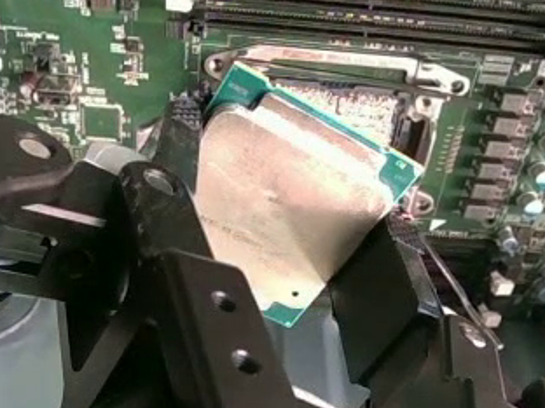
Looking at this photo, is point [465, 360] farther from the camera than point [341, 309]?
no
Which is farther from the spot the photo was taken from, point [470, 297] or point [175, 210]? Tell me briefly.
Point [470, 297] is further away.
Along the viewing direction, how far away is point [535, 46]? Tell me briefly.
263 mm from the camera.
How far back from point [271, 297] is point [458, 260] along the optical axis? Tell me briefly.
Point [458, 260] sits 167 mm further back.
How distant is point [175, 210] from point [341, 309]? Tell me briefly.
roughly 52 mm
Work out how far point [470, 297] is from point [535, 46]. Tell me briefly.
125 mm
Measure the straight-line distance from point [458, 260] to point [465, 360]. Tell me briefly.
About 222 mm apart.
